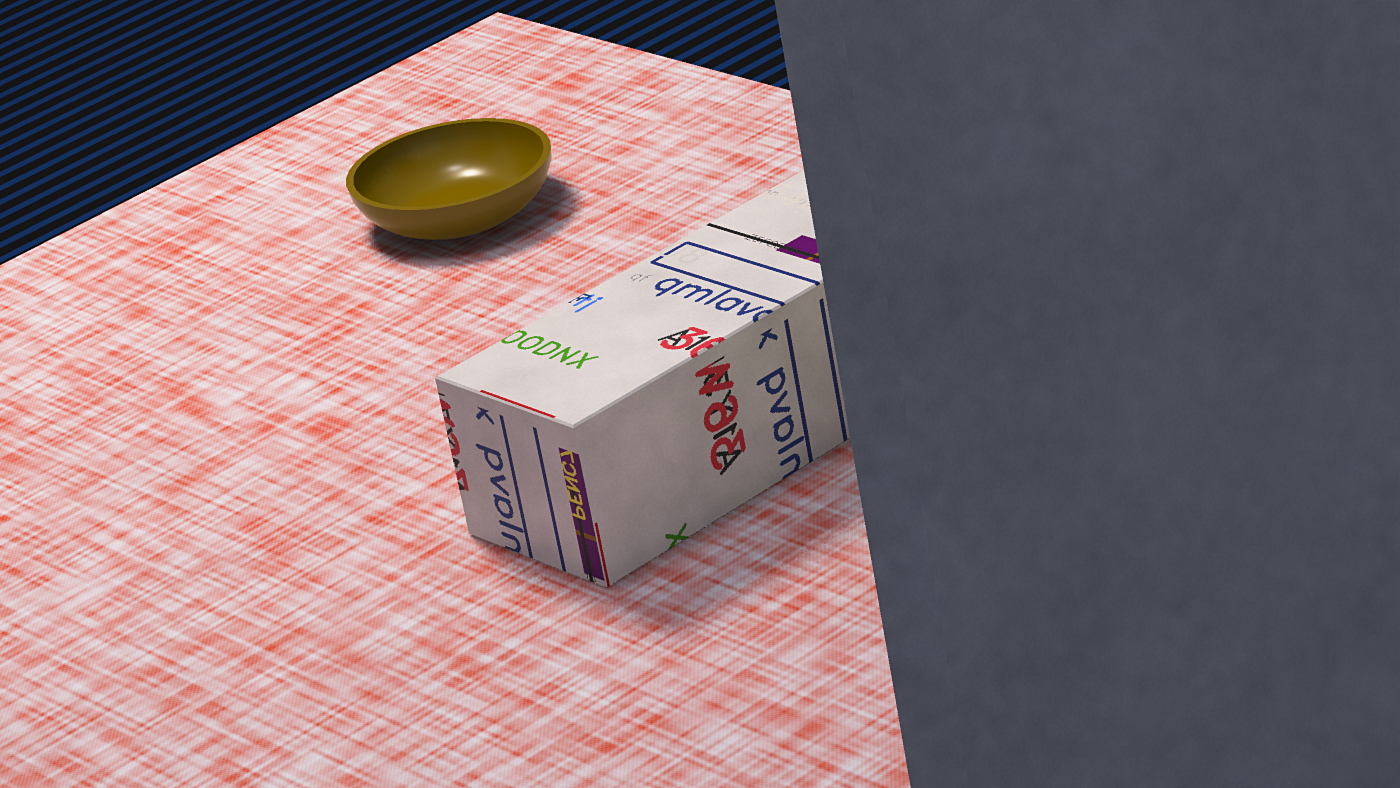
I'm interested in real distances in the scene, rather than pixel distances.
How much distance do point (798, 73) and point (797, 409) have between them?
613 mm

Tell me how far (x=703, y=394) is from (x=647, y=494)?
3.9 cm

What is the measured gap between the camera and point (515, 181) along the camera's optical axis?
1.79 m

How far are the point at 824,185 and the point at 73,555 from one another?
0.70 meters

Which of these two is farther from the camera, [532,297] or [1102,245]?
[532,297]

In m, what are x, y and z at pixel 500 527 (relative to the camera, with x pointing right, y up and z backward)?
(-0.069, -0.046, -1.571)

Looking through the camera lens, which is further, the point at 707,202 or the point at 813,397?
the point at 707,202

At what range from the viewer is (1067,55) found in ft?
3.30

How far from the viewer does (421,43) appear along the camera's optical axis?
4.29 metres

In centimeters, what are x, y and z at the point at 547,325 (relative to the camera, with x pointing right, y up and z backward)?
(-5.3, 2.4, -158.1)

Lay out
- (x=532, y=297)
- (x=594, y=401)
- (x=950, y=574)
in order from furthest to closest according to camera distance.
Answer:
(x=532, y=297) > (x=594, y=401) > (x=950, y=574)

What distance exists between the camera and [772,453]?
157.9 centimetres

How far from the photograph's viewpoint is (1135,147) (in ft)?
3.38

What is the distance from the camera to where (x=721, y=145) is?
6.059ft

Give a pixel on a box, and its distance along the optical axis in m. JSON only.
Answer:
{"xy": [653, 397], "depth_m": 1.533}

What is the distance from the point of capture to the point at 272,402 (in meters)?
1.71

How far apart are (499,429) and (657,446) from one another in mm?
54

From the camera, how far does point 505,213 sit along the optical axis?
1.79 metres
